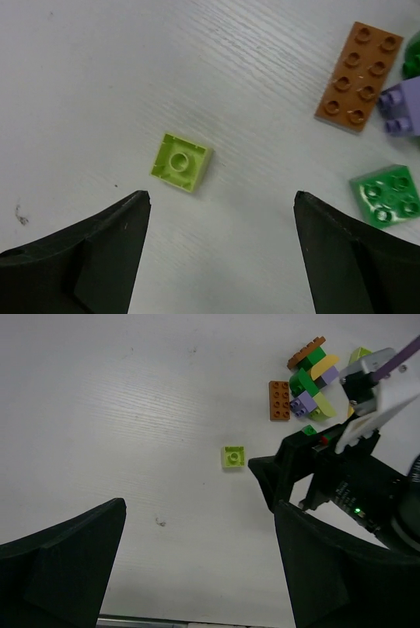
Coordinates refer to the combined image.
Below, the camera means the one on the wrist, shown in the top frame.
**In this picture, how far from the camera is the table at (x=75, y=63)?
A: 2.6in
B: 9.2in
C: 4.9in
D: 1.4in**
B

**Now determine: point (x=400, y=85) or point (x=389, y=279), which is farther from the camera?
A: point (x=389, y=279)
B: point (x=400, y=85)**
B

**Point (x=238, y=100): less than 13in from camera?
A: No
B: Yes**
B

**Does point (x=265, y=174) lie farther from the camera than point (x=25, y=129)?
A: Yes
B: No**
B

**I'd like the distance from the camera to point (x=154, y=33).
A: 19.0in
B: 8.7in**
B

